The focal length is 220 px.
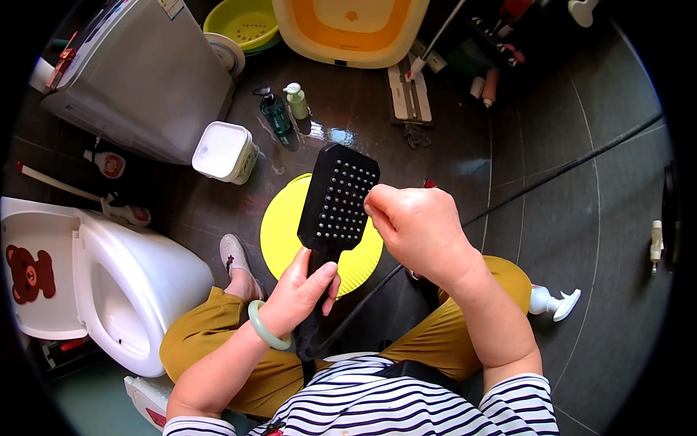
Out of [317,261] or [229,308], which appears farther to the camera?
[229,308]

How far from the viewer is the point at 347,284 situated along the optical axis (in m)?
0.44

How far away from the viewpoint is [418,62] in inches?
24.36

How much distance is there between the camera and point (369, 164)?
0.862ft

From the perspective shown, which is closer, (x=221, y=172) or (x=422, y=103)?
(x=221, y=172)

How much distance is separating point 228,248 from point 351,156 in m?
0.59

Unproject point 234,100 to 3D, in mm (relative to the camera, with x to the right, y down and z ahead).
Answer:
(-427, -473, 750)

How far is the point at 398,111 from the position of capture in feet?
2.36

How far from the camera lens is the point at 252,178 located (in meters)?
0.72

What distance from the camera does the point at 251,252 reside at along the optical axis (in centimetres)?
70.9

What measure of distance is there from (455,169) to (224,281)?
945 millimetres

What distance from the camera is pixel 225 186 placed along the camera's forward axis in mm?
709

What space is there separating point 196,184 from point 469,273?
33.69 inches

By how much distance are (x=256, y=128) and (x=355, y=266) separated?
631 millimetres

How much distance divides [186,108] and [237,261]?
0.53 metres

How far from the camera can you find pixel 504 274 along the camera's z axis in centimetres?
26.8

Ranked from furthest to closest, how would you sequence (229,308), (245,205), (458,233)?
1. (245,205)
2. (229,308)
3. (458,233)

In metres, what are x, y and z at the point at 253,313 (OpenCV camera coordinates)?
(-0.103, 0.116, 0.234)

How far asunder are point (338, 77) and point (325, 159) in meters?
0.71

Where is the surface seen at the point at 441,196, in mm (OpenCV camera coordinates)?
(99, -20, 200)

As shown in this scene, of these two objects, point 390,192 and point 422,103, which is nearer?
point 390,192

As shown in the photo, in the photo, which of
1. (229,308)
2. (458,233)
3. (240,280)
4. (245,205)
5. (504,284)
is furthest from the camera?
(245,205)

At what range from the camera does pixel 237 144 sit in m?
0.58
